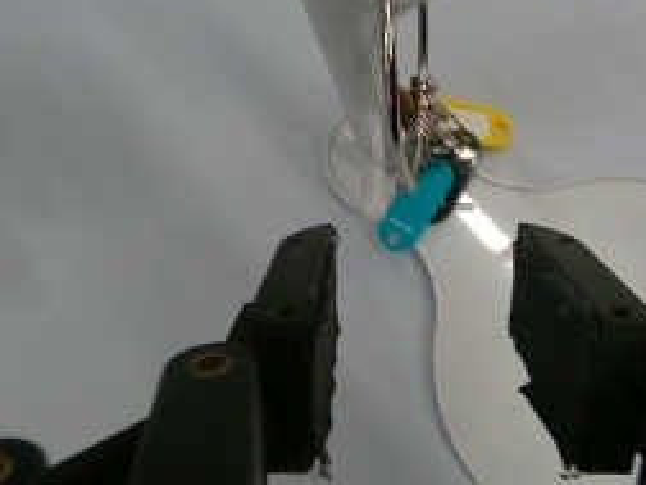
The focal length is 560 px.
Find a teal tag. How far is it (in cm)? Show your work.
Position in the image: (414, 206)
Edges: (390, 247), (443, 162)
Size in pixels = sqrt((443 - 390)^2 + (247 - 162)^2) = 100 px
Actual size: about 4.6 cm
Depth = focal length * actual size / size in pixels = 560 * 4.6 / 100 = 25.8 cm
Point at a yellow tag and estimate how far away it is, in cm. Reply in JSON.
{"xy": [483, 116], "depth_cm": 27.8}
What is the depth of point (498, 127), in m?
0.279
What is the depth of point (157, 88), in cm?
30.3
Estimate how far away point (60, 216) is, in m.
0.297
